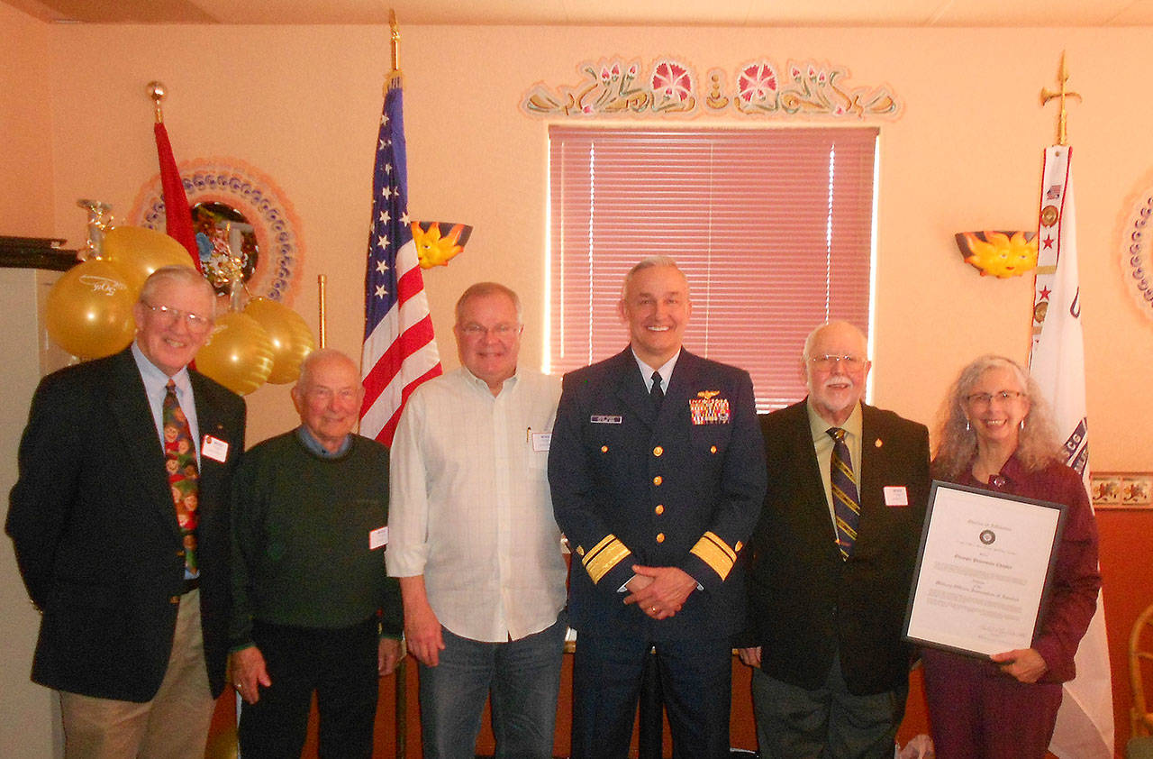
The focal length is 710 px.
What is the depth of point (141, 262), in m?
2.854
